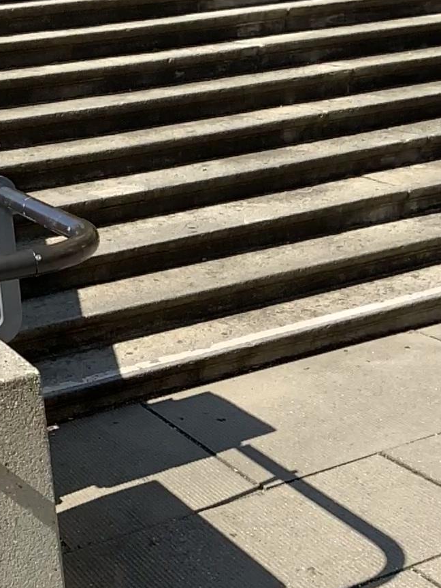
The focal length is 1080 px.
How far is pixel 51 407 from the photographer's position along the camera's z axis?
3.92 meters

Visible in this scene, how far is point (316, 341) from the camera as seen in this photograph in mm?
4579

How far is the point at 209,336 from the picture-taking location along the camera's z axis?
4.53 m

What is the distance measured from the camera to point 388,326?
4.73 m

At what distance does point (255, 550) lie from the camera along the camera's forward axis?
297cm

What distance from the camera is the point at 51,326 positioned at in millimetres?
4355

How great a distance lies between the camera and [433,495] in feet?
10.6

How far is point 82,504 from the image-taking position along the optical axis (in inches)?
129

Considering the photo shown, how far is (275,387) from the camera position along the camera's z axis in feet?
13.5
